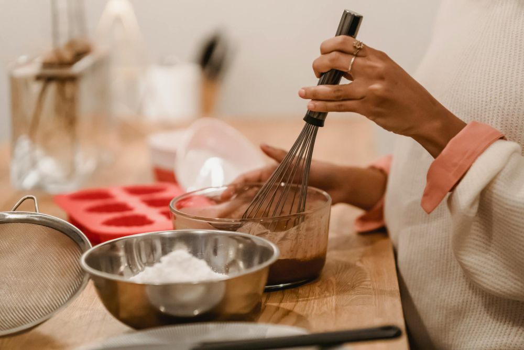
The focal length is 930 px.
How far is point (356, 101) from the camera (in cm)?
102.0
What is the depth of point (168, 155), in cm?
159.7
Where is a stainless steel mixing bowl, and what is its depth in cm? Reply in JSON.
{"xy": [181, 296], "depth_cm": 89.6}
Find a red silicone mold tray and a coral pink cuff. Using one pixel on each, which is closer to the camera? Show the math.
Red silicone mold tray: at (119, 210), depth ~ 134.5 cm
Coral pink cuff: at (456, 162), depth ~ 101.7 cm
Comparison: 101.7 < 134.5
Closer: coral pink cuff
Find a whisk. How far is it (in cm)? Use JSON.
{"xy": [300, 153], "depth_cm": 108.4}
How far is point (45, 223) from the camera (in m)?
1.040
